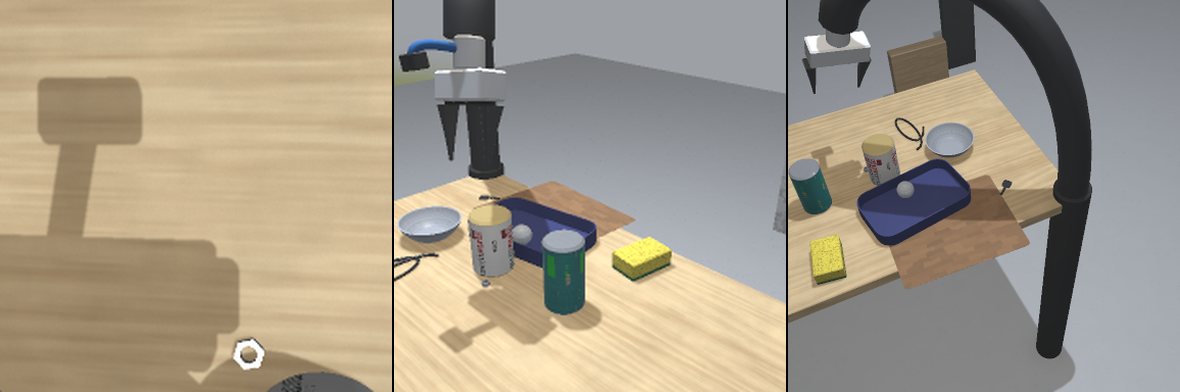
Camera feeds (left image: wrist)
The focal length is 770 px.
> What distance is pixel <345, 125> from the camera at? Answer in meters.
0.366 meters, roughly.
> Between the nut at <244, 362> and pixel <174, 52>, how far is it? Answer in meters.
Estimated: 0.152 meters.
> What is the depth value of pixel <174, 52>? Answer in meters.
Close to 0.379 meters.
> I need to know: is the nut at <244, 362> over 0.19 meters from the camera? Reply YES or NO.
YES
> What distance is pixel <155, 299> from the camera at? Answer in meters.
0.376 meters, roughly.
> I need the actual distance from pixel <97, 19> to pixel <316, 40>, not the on-screen one. Answer in meters.
approx 0.106 meters
> what depth is pixel <229, 282> at
Answer in meters.
Its depth is about 0.371 meters.
